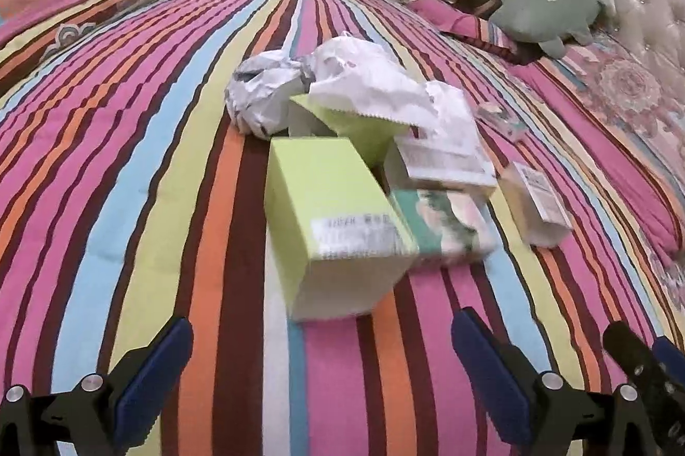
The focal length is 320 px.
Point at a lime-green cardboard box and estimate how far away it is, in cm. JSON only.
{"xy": [343, 245], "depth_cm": 12.7}
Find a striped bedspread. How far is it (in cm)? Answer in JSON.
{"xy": [97, 205], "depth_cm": 18.1}
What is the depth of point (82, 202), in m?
0.180
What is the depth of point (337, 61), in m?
0.189
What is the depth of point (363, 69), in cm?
18.8
